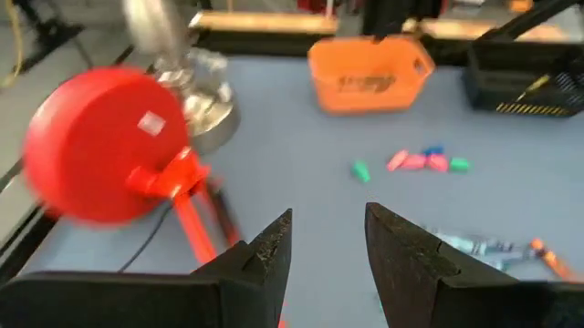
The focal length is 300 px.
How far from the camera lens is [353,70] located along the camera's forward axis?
46.1 cm

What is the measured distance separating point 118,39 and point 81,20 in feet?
1.95

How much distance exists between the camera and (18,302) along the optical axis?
0.04 meters

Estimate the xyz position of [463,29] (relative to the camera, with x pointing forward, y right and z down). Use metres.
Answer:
(0.531, 0.306, -0.249)

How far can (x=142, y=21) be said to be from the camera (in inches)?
11.18

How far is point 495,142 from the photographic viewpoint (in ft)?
1.22

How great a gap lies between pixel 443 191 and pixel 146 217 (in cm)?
32.3

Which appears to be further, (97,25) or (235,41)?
(97,25)

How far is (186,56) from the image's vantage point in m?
0.34

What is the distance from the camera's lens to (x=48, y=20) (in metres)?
2.35

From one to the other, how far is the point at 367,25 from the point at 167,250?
0.30 m

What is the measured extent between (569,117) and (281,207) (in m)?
0.41

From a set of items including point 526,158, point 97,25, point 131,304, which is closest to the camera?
point 131,304

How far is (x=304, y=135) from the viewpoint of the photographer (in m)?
0.39

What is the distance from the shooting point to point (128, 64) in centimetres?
211.2

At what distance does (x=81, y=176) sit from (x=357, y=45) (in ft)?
1.24

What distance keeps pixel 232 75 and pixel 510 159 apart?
0.41 meters

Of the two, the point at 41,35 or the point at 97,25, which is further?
the point at 97,25

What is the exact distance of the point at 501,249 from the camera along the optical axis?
0.900 ft

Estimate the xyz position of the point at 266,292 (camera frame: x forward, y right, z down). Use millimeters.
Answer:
(61, -6, 26)

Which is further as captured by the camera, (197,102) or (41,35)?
(41,35)

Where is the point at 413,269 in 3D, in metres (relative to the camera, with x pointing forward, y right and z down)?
(0.069, 0.028, 0.024)

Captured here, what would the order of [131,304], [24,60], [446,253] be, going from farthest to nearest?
[24,60], [446,253], [131,304]
